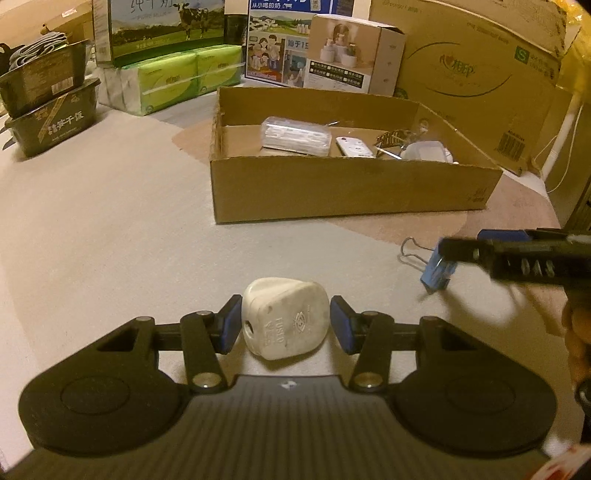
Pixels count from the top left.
Measured point to point, the white plug at <285, 322> and the carpeted floor at <111, 229> are 190 mm apart.
In the depth comparison of the carpeted floor at <111, 229> and pixel <224, 21>, the closer one is the carpeted floor at <111, 229>.
The direct distance between pixel <283, 50> and the cardboard box at <351, 192> works out to 463 mm.
From the viewpoint of this photo, the cardboard box at <351, 192> is 238 mm away.
The z-distance from the camera to the white plug at <285, 322> is 139 mm.
